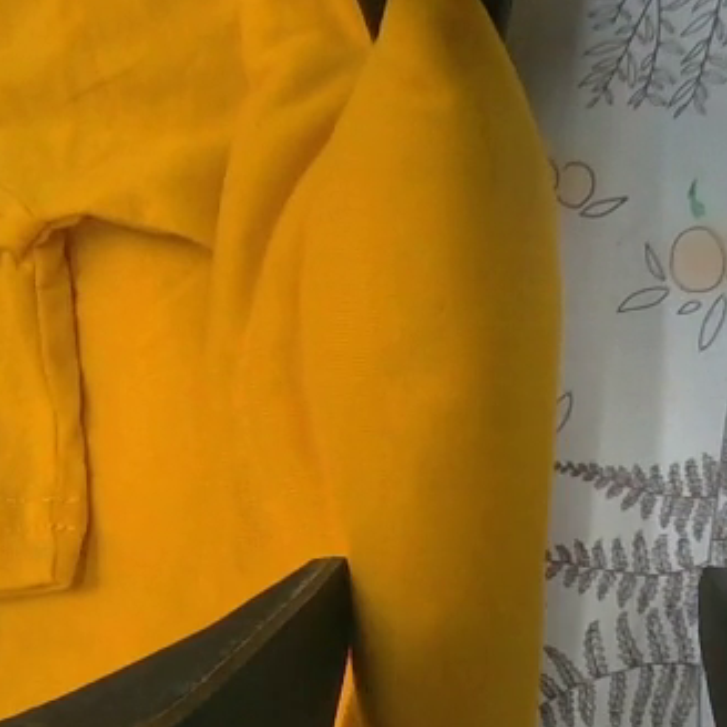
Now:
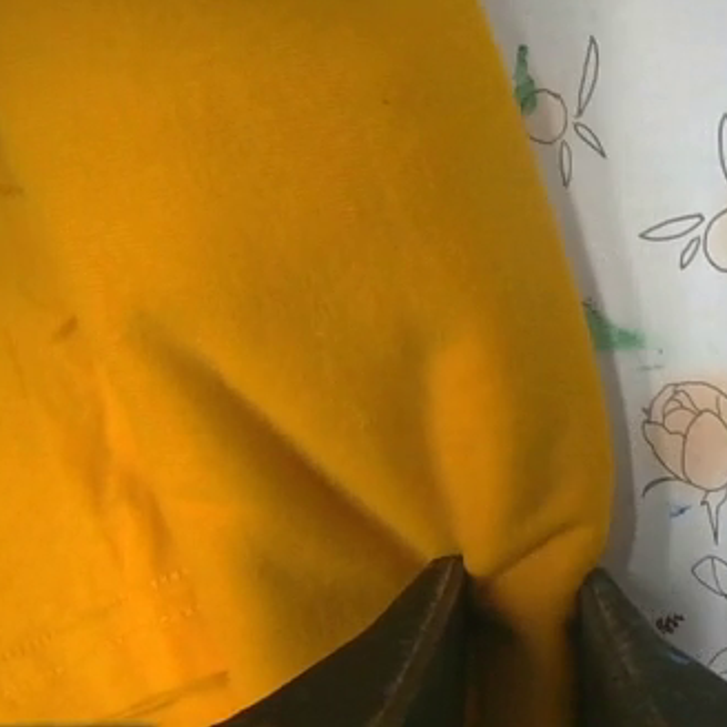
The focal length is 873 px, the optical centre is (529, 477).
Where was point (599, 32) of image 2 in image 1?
out of view
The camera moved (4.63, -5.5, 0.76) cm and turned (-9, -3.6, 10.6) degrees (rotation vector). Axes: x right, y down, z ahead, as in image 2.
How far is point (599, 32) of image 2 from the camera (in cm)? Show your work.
In image 1: out of view, so can't triangulate
Depth ≈ 13.6 cm
